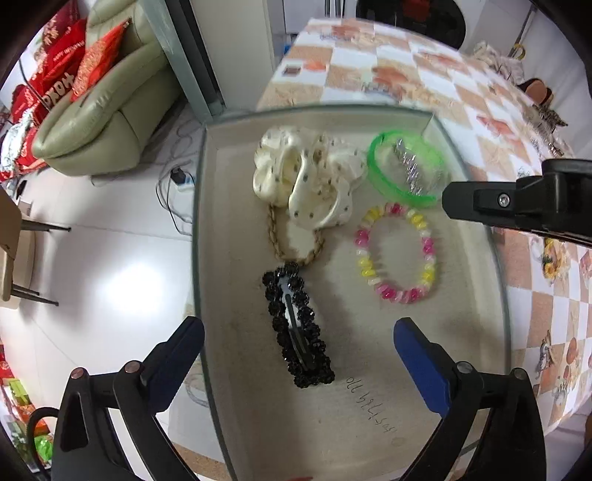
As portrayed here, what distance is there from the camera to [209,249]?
5.85 inches

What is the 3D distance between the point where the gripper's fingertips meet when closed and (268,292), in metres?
0.027

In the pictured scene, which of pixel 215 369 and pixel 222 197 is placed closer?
pixel 215 369

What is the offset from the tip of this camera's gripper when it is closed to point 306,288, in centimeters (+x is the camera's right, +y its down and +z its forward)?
(0.6, -1.1, 2.1)

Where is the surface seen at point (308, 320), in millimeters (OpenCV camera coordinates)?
(6, 41, 133)

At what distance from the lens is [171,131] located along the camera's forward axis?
3.007 feet

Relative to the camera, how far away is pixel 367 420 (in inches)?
4.93

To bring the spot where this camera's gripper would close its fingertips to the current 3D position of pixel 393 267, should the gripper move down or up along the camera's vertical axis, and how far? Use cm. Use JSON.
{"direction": "up", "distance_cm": 2.4}

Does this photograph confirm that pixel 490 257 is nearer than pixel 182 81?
Yes

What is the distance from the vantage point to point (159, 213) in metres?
0.803

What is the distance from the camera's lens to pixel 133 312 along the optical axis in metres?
0.712

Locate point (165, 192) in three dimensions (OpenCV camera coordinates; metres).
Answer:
(-0.566, -0.257, 0.826)

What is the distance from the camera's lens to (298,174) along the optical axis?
0.119 metres

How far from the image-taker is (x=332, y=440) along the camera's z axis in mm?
122

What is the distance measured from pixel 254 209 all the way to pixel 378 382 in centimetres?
15.5

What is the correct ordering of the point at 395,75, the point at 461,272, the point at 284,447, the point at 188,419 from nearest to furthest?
1. the point at 284,447
2. the point at 461,272
3. the point at 395,75
4. the point at 188,419

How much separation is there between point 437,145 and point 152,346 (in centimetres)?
96.8

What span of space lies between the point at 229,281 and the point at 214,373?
65 mm

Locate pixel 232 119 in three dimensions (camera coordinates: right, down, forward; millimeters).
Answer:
(-54, -109, 158)

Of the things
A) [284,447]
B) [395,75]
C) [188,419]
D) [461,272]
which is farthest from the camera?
[188,419]

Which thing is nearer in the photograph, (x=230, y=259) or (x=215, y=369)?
(x=215, y=369)

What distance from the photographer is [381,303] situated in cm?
14.7

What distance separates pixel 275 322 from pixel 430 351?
9.3 centimetres

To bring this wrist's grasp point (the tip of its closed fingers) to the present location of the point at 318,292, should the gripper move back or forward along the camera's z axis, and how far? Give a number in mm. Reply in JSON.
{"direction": "forward", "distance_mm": 20}

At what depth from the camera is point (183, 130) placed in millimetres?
913

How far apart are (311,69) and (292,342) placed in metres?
0.305

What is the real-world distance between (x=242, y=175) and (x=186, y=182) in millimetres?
773
